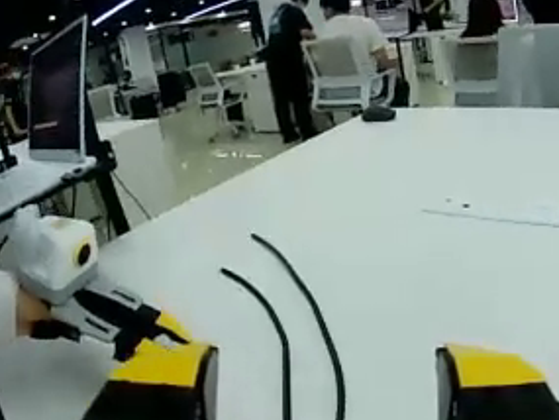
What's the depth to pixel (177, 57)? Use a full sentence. Pixel (177, 57) appears at a camera distance of 5.40 m.
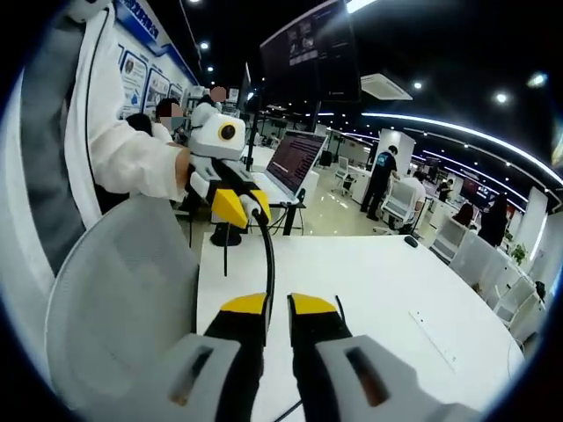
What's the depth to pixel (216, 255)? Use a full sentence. Pixel (216, 255) appears at a camera distance of 0.52 m.
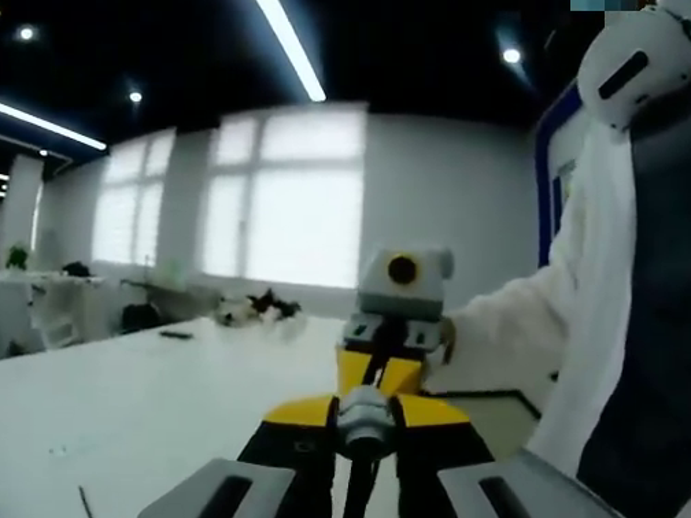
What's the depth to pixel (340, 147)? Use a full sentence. Pixel (340, 147) appears at a camera distance of 2.48 m.
